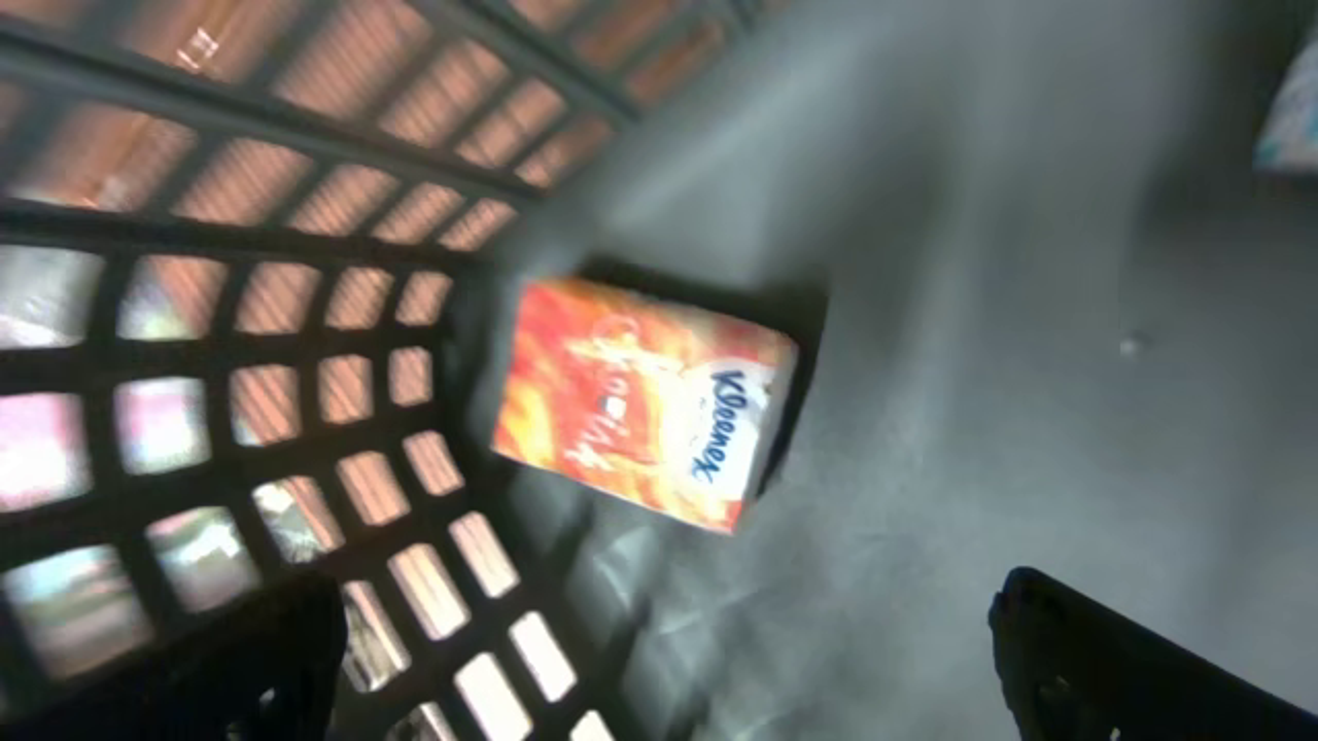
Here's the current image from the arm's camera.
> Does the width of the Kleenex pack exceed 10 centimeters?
no
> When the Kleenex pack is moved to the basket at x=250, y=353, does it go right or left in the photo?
left
